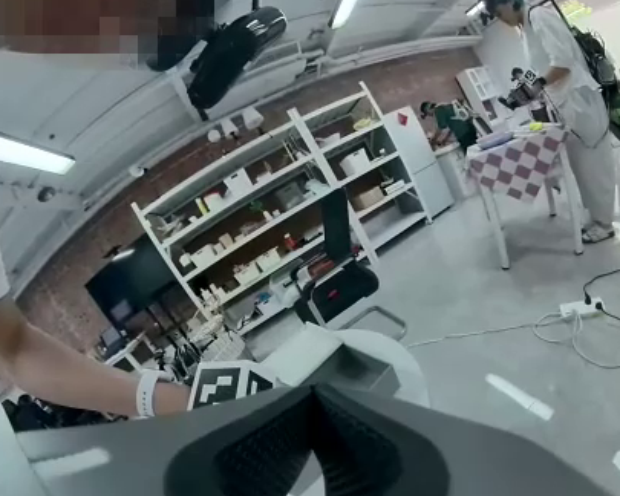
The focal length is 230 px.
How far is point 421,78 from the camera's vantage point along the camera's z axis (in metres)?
3.449

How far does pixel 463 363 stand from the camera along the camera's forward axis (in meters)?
0.932

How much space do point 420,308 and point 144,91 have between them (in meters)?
3.097

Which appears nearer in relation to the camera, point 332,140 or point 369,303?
point 369,303

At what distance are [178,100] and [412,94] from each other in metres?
3.545

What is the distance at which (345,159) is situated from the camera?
275.2 centimetres

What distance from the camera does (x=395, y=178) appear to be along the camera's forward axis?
122.51 inches

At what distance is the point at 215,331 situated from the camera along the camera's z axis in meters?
2.184

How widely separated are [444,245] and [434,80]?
3435mm

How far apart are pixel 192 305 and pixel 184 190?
1.524 m

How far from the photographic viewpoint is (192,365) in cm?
230.9

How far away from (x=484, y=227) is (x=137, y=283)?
4.036 metres

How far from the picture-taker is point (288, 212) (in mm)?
2580

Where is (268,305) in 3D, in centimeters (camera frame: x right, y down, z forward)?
(-48.4, 66.1, 261.3)

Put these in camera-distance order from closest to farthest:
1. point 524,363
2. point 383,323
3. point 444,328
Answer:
1. point 524,363
2. point 444,328
3. point 383,323

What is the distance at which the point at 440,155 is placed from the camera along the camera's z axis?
3.135 metres

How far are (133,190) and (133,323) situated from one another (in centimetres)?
185.8

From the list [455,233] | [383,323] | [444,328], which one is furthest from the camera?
[455,233]

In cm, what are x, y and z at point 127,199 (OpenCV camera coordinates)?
(-253.2, -72.3, 277.8)

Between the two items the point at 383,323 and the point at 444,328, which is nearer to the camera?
the point at 444,328

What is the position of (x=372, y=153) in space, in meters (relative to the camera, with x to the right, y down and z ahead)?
(0.892, -1.371, 3.203)

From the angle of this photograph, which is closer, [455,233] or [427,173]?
[455,233]

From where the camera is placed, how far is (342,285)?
140.0 centimetres
